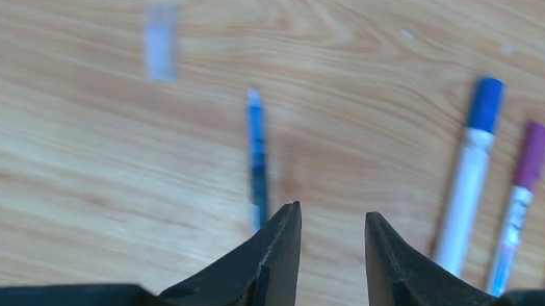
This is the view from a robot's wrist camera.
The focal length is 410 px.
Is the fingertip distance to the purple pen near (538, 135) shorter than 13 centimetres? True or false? false
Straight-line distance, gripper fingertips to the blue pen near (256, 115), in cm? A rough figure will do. 10 centimetres
